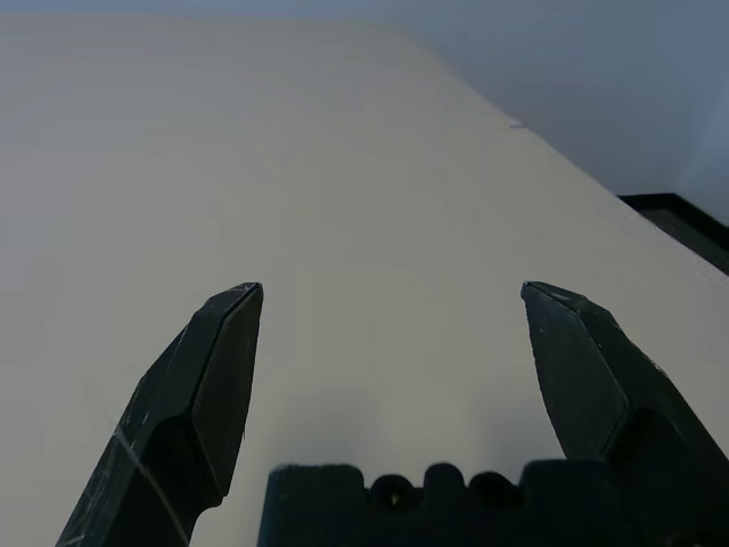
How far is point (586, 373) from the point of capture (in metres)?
0.09

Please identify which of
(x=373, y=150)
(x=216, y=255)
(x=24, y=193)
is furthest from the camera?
(x=373, y=150)

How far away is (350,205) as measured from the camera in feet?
1.00

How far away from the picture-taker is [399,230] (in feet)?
0.92

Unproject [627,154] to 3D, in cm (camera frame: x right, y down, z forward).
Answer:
(90.1, -39.7, 149.0)

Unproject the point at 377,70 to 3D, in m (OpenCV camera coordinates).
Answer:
(0.026, -0.272, 0.601)

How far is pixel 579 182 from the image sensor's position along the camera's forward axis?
347 mm

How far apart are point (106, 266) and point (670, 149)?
5.991ft

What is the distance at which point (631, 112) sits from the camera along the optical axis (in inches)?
54.23

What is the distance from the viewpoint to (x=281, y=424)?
6.72 inches

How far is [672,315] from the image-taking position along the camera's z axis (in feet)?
0.78

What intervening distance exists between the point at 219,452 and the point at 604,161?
1674 mm

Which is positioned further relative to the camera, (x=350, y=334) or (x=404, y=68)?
(x=404, y=68)

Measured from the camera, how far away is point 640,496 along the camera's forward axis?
7.6cm

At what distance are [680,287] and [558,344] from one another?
8.16 inches

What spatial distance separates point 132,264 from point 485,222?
21.4 centimetres

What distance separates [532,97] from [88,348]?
4.302 ft

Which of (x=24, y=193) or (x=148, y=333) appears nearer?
(x=148, y=333)

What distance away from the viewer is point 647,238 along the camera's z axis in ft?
0.96

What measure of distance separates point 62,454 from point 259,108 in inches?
14.86

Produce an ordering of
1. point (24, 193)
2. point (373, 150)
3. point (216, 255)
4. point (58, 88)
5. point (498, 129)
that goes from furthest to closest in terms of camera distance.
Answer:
point (58, 88)
point (498, 129)
point (373, 150)
point (24, 193)
point (216, 255)

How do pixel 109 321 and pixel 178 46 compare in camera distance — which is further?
pixel 178 46

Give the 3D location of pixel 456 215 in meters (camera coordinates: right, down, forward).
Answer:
(0.065, -0.038, 0.298)
